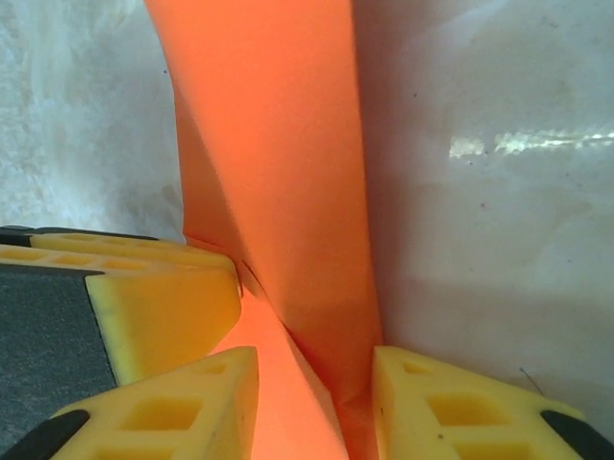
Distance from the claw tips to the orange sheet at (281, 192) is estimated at 3.9 centimetres.
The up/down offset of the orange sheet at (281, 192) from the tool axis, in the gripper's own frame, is 3.5 centimetres up.
